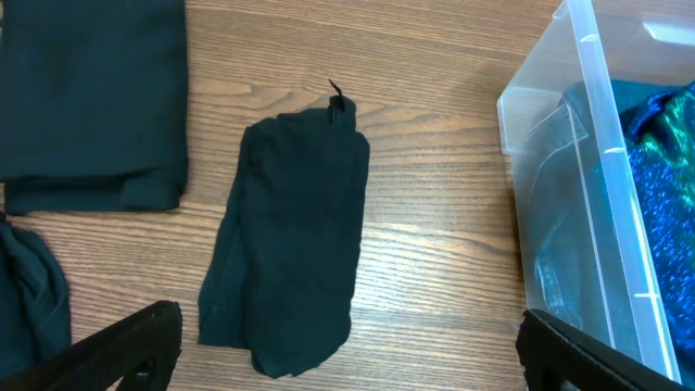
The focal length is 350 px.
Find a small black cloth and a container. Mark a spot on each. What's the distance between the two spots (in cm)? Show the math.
Small black cloth: pixel (278, 287), depth ≈ 24.3 cm
Container: pixel (611, 39), depth ≈ 28.7 cm
Offset across the image ≈ 32.7 cm
Depth offset = 28.7 − 24.3 = 4.4 cm
Distance = √(offset across the image² + depth offset²) = √(32.7² + 4.4²) = 33.0 cm
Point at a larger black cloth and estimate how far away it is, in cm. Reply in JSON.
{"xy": [95, 66], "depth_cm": 27.1}
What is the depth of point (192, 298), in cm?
27.1
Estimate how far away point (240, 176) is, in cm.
29.7
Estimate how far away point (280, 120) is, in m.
0.29
